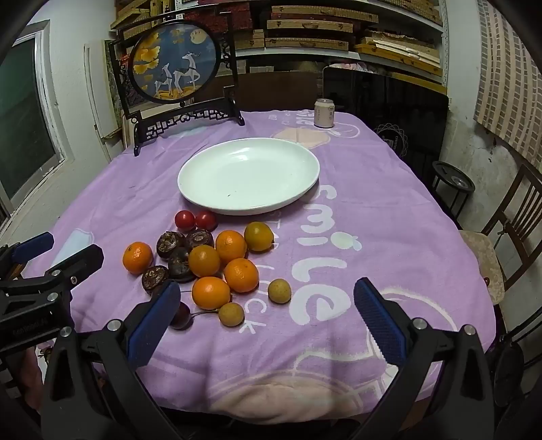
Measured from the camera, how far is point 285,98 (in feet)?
3.853

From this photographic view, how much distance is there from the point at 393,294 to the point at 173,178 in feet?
1.455

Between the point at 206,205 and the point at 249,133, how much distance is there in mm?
382

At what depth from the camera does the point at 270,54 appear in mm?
1024

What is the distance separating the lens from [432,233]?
0.253 metres

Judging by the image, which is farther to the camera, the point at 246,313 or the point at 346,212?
the point at 346,212

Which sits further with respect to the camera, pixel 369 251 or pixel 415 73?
pixel 415 73

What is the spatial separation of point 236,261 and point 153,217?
19.3 centimetres

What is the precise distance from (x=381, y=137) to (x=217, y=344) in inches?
57.03

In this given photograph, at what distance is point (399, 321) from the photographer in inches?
2.55

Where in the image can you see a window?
(24, 112)

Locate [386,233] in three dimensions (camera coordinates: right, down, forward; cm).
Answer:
(17.0, 1.7, 26.7)

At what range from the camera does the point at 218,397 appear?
0.430 ft

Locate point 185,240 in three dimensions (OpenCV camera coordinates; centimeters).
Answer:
(-10.9, 2.5, 26.1)

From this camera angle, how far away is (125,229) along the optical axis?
0.297 m

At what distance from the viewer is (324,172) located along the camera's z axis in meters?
0.391

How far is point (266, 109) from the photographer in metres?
1.233

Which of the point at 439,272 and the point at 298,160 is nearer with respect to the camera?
the point at 439,272
